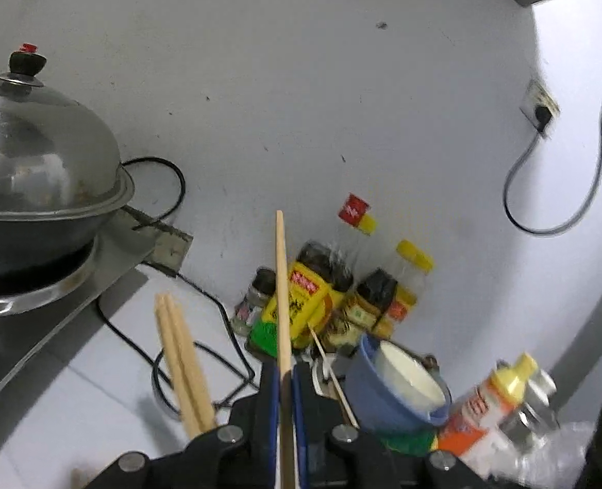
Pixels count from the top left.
Input: What's the front-to-back distance from the point at (83,111) to the point at (221,96), relative to the camera, in mm? Reply in plain English.
Output: The range offset of the point at (221,96) beyond the point at (83,111) is 199 mm.
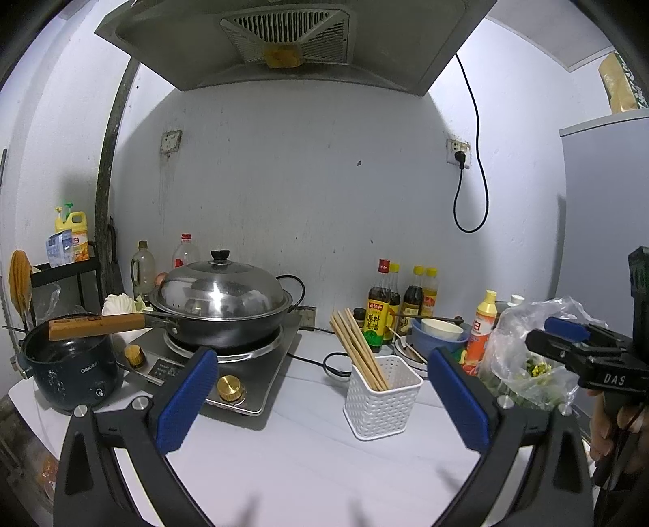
Input: What's the front-to-back distance from the point at (418,448) to the point at (240,107), relative to the camera, in mm? Reply in plain English.
Output: The range offset of the point at (240,107) beyond the point at (418,448) is 344 mm.
